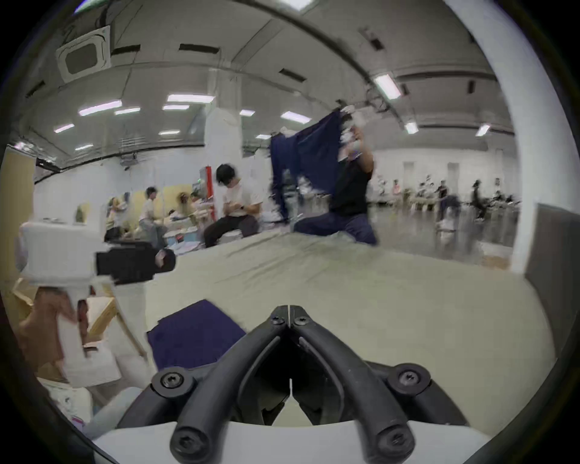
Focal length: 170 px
* **viewer distance to pixel (253,272):** 0.8 m
* **pixel (330,89) camera distance:** 5.7 m
* **viewer distance to pixel (241,157):** 4.5 m
* **measured distance pixel (384,246) to pixel (385,319):** 2.3 m
* **true distance pixel (207,181) to pixel (253,272):** 4.3 m
* **pixel (363,235) compared to pixel (384,246), nearer:** pixel (363,235)
* **pixel (363,235) / pixel (241,157) distance:** 4.5 m
